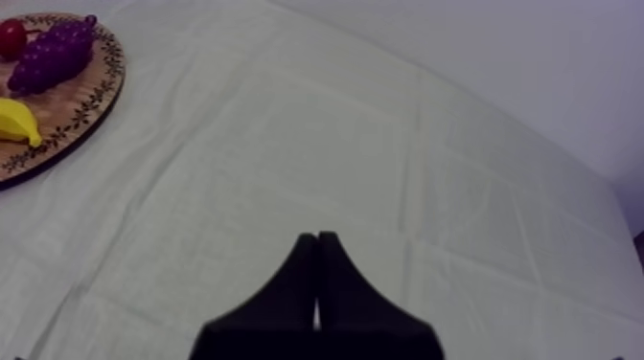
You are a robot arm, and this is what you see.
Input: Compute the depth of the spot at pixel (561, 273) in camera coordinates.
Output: Roughly 38.4 centimeters
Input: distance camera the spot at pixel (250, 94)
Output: Roughly 42.4 centimeters
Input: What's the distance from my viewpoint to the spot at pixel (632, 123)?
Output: Roughly 55.2 centimeters
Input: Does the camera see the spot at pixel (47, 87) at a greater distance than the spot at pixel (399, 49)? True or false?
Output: False
